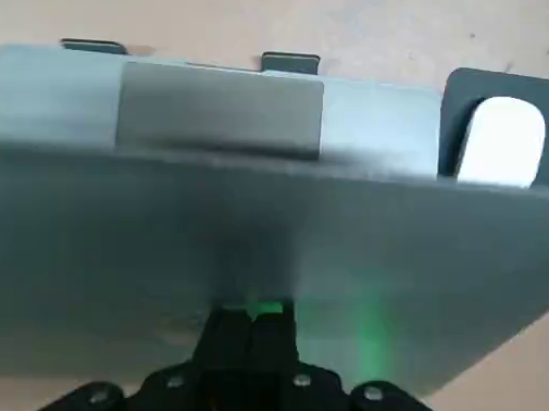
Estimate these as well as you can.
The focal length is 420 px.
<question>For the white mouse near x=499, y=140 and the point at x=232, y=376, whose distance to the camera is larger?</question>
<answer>white mouse near x=499, y=140</answer>
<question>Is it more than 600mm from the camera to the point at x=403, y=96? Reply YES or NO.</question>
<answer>NO.</answer>
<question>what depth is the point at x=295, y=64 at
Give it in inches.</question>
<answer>11.3</answer>
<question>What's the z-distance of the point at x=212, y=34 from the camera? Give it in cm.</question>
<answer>30.0</answer>
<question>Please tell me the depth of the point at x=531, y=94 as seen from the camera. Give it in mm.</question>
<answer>316</answer>
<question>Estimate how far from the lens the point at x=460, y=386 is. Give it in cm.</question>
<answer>39.3</answer>
